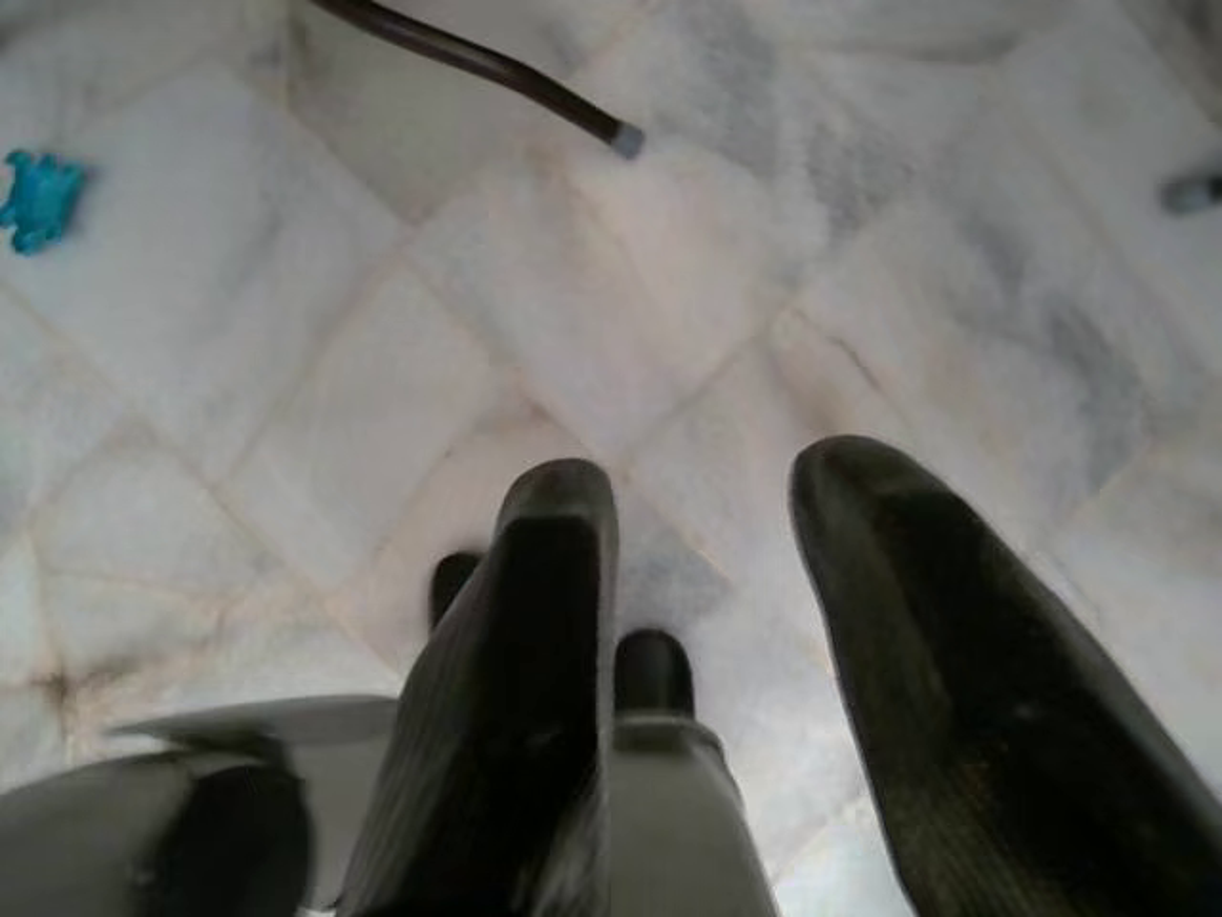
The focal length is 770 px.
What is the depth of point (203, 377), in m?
0.662
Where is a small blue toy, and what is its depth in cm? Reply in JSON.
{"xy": [44, 191], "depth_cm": 66.8}
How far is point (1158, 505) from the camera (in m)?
0.593
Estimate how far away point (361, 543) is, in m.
0.639
